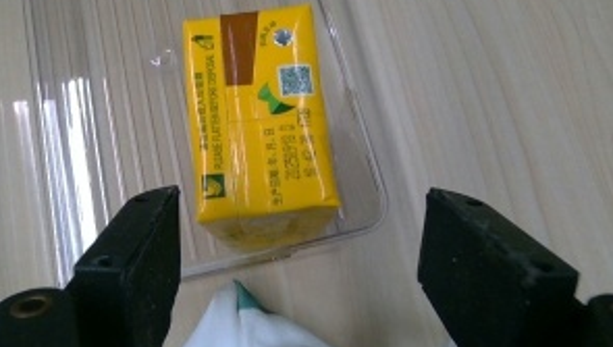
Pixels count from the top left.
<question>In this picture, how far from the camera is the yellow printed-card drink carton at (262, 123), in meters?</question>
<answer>0.126</answer>
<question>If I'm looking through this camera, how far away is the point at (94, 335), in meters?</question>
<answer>0.067</answer>
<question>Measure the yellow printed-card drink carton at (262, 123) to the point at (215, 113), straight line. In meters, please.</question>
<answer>0.014</answer>
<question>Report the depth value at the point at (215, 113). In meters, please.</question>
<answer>0.126</answer>
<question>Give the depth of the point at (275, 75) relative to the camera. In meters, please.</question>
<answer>0.129</answer>
